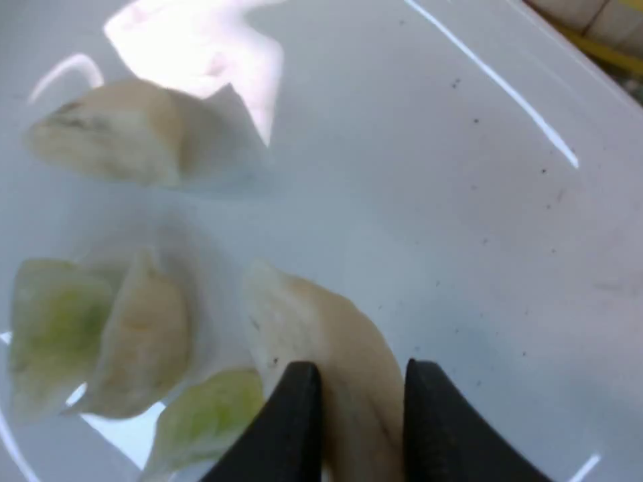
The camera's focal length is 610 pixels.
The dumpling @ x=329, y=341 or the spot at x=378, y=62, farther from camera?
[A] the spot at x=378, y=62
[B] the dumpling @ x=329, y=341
A
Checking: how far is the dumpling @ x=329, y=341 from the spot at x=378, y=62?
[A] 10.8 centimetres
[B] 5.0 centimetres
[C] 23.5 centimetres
A
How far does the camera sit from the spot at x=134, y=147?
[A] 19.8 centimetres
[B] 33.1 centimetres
A
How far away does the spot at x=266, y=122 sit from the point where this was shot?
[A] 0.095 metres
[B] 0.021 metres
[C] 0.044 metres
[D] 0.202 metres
D
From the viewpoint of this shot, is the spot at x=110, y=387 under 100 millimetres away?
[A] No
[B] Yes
A
